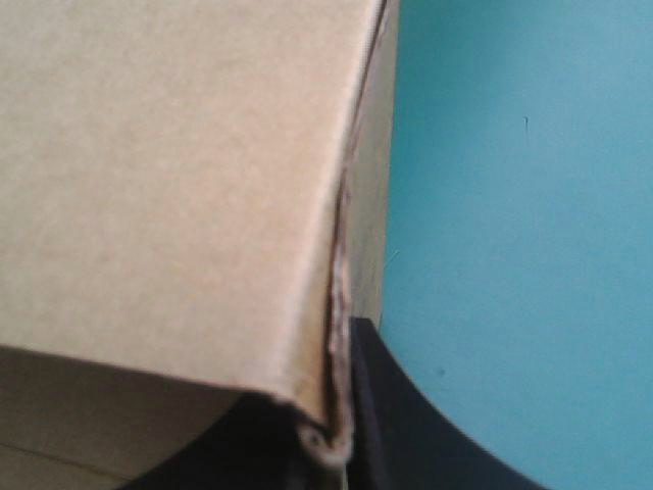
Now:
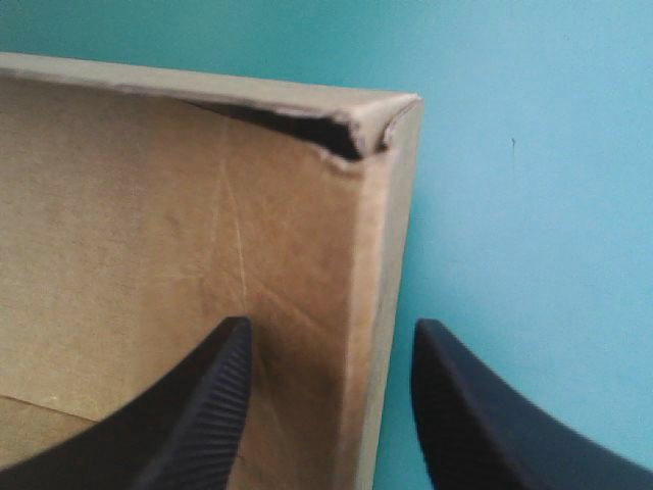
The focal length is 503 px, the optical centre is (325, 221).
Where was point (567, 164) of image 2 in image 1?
[562, 126]
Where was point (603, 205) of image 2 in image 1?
[592, 153]
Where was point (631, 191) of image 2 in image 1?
[613, 144]
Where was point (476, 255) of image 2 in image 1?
[489, 182]
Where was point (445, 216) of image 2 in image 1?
[463, 155]
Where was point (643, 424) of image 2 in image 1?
[638, 311]
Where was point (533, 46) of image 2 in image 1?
[534, 55]
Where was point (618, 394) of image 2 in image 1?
[613, 287]
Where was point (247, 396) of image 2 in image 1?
on the gripper
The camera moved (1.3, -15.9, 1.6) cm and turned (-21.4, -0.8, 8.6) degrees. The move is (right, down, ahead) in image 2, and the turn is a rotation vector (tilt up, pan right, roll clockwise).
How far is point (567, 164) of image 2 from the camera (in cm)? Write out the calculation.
In image 1: (562, 126)
Lens distortion: small
With the camera's turn undone = (562, 126) rotated by (21.4, 0.8, -8.6) degrees = (578, -140)
Shift in y = -140 - 164 = -304 px
Pixels from centre = -140 - 221 = -361 px
Depth = (focal length × move down - pixels from centre × move ahead) / shift = (503 × (-15.9) - (-361) × 1.6) / (-304) = (-7997.7 - (-577.6)) / (-304) = -7420.1 / (-304) = 24.4 cm
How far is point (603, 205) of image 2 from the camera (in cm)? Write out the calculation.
In image 1: (592, 153)
Lens distortion: small
With the camera's turn undone = (592, 153) rotated by (21.4, 0.8, -8.6) degrees = (612, -109)
Shift in y = -109 - 205 = -314 px
Pixels from centre = -109 - 221 = -330 px
Depth = (focal length × move down - pixels from centre × move ahead) / shift = (503 × (-15.9) - (-330) × 1.6) / (-314) = (-7997.7 - (-528)) / (-314) = -7469.7 / (-314) = 23.8 cm
